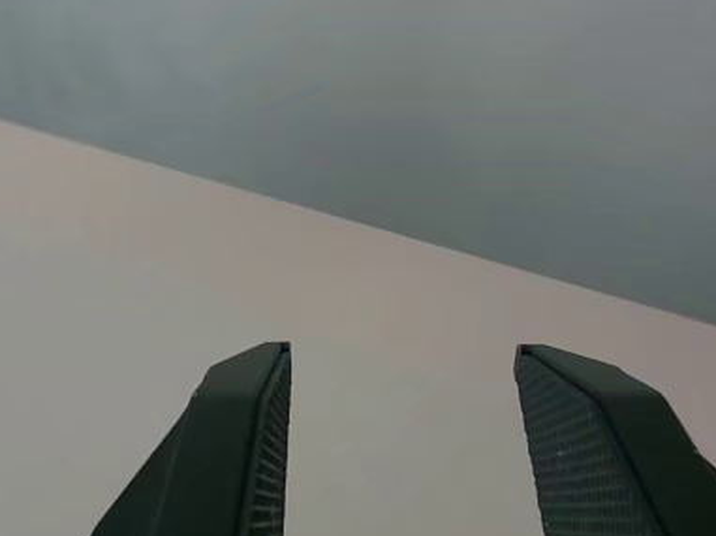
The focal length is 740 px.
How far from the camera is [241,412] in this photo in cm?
7.4

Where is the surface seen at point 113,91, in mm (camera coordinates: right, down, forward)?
(-286, -207, 859)

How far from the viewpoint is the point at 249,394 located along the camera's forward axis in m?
0.077

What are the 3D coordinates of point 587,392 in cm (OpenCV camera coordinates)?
(2.4, 1.3, 8.0)

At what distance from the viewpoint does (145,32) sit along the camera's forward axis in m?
0.823

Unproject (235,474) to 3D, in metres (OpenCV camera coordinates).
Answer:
(-0.011, 0.019, 0.066)

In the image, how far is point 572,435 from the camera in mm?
83

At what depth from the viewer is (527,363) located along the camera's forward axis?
3.89 inches

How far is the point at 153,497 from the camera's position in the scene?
0.217ft

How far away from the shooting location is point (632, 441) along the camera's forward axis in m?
0.072

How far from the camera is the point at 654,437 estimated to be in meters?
0.073

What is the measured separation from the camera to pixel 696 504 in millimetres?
66
